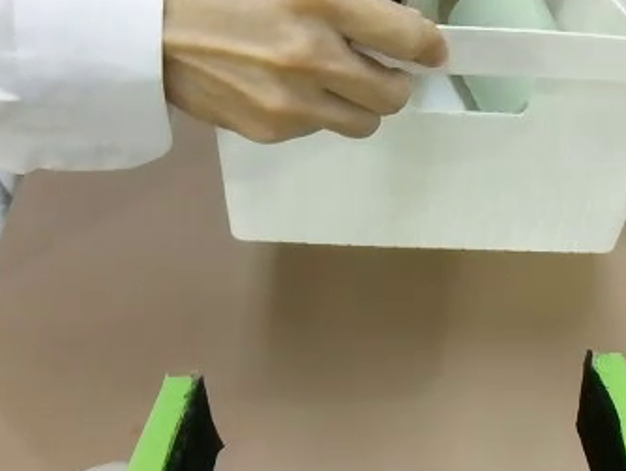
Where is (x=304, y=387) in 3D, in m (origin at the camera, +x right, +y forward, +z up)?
(-0.007, 0.515, -0.117)

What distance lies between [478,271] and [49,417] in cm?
37.3

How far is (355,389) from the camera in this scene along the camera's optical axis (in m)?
0.51

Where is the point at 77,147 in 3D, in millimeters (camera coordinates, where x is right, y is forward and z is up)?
(-106, 292, 38)

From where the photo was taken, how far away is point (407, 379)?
51.1 cm

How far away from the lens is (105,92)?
266 millimetres

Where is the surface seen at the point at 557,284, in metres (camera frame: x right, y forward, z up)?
(0.202, 0.539, -0.043)

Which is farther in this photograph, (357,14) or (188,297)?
(188,297)

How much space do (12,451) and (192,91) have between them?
0.38 metres

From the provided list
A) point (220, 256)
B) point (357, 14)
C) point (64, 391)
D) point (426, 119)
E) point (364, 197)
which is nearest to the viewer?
point (357, 14)

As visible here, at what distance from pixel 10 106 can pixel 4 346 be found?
13.87 inches

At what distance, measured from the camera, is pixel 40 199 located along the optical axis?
2.085ft

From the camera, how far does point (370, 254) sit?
57.2 cm

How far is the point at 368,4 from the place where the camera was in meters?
0.26

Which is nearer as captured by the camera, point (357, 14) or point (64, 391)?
point (357, 14)

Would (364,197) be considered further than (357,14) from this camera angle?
Yes

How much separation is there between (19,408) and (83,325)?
0.298 ft

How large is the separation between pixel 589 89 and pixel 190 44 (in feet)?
0.68

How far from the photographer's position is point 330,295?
555mm

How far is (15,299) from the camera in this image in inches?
22.70

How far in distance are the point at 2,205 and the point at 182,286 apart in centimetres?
24.0

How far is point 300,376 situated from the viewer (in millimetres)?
521

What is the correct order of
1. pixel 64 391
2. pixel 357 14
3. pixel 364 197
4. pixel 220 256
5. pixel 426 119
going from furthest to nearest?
1. pixel 220 256
2. pixel 64 391
3. pixel 364 197
4. pixel 426 119
5. pixel 357 14
